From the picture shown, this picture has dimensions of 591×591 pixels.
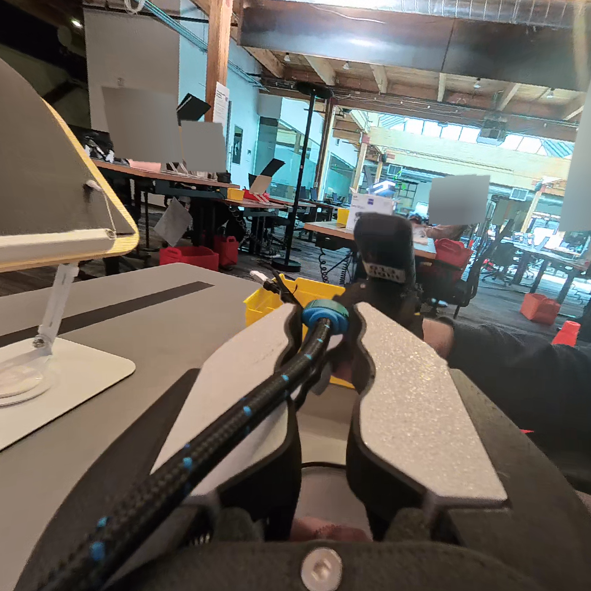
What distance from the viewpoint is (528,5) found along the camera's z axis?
3041mm

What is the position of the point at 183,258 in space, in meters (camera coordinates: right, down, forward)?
(-0.886, -0.260, 2.893)

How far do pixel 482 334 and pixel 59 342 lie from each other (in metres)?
0.562

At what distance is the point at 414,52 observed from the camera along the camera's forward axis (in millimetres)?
3929

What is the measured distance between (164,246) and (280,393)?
4.440m

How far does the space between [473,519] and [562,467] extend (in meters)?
0.365

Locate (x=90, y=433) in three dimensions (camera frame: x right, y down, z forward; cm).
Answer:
(-20.7, 14.5, 35.2)

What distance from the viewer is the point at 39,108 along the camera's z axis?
47.6 centimetres

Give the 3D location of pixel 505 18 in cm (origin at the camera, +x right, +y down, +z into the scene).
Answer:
(187.3, -240.1, 316.9)

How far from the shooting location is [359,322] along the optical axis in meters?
0.111

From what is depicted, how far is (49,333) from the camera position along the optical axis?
1.509ft

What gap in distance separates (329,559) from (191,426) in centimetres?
4.2

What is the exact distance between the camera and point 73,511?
0.060 metres

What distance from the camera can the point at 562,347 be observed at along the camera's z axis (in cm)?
34.5

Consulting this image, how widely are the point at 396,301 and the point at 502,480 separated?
0.260 metres

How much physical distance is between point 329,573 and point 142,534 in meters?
0.031

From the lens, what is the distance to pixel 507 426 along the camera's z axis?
69mm

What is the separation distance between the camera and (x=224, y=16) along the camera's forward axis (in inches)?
171.36
